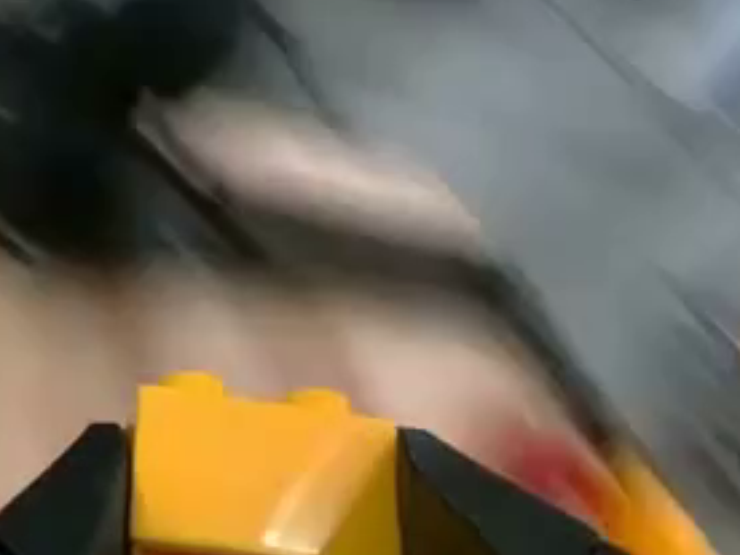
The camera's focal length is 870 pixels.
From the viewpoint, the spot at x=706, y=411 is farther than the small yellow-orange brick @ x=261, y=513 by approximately 3.2 meters.
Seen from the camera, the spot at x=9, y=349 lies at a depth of 0.4 meters.
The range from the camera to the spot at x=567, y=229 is 3.5 meters.
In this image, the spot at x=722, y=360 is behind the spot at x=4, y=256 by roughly 2.9 meters.
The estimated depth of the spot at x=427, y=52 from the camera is 3.4 meters.
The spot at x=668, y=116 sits 3.3 meters from the camera.
